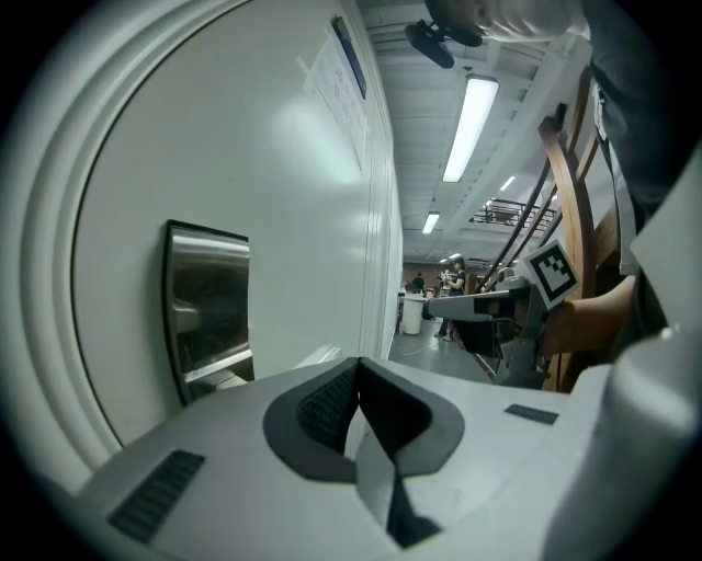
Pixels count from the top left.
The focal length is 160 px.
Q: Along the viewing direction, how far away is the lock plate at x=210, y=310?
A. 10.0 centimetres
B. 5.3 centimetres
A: A
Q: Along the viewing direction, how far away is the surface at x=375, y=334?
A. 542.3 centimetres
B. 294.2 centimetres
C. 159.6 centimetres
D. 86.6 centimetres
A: D
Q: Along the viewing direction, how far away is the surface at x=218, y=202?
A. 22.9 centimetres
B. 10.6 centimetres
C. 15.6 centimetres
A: B
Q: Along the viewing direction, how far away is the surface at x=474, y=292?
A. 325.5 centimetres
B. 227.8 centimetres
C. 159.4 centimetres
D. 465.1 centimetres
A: B
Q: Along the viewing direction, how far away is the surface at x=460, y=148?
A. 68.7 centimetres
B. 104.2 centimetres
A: B
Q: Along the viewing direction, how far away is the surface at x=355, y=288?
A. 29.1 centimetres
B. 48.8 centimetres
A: B
